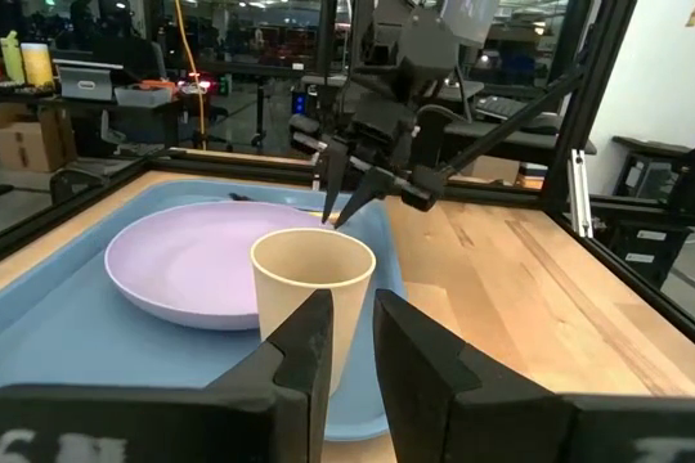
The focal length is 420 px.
> What is the two-direction offset between the gripper axis and the blue tray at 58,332?
[A] right: 23.0 cm, down: 14.4 cm [B] left: 23.0 cm, down: 14.4 cm [C] right: 23.0 cm, up: 14.4 cm [D] left: 23.0 cm, up: 14.4 cm
B
> Relative to the gripper, how far over to the left or right is the pale lavender plate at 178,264?
[A] left: 16.5 cm [B] right: 16.5 cm
A
> How far from the camera would you say the blue tray is?
[A] 35.6 cm [B] 18.1 cm
A
> how far forward must the claw go to be level with the pale lavender plate
[A] 7.6 cm [B] 71.5 cm [C] 33.9 cm [D] 16.0 cm
C
> Would the gripper have to move left or right to meet the tan cup at 306,259?
[A] left [B] right
A
